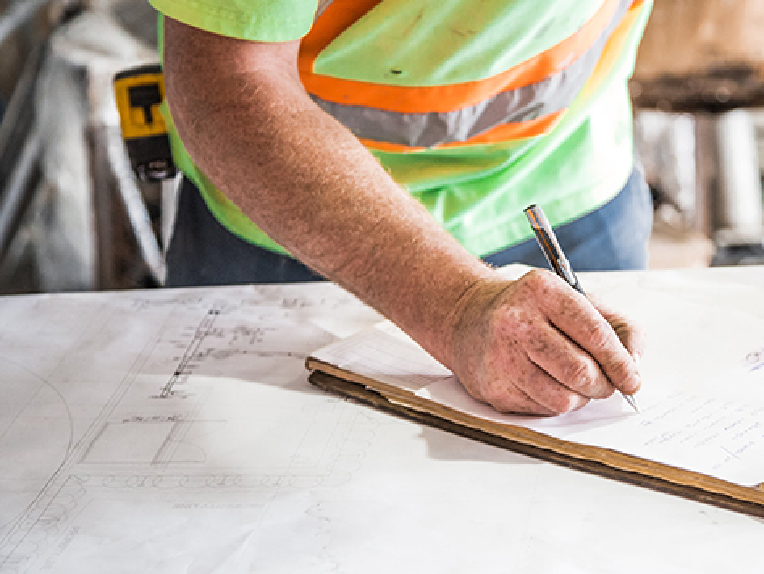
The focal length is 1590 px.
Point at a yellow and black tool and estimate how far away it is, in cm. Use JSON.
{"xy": [144, 122], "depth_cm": 98.1}
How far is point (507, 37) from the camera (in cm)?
88.9
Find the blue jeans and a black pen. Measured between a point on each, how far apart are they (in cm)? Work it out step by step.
Blue jeans: at (257, 264), depth ≈ 100.5 cm
Black pen: at (558, 261), depth ≈ 78.6 cm
Difference across the image ≈ 19.1 cm
Depth difference = 100.5 − 78.6 = 21.9 cm
Straight-line distance = √(difference across the image² + depth difference²) = √(19.1² + 21.9²) = 29.1 cm
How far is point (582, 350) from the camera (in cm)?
72.9
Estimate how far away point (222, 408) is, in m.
0.786
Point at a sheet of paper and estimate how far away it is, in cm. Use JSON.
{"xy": [693, 388], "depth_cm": 76.5}
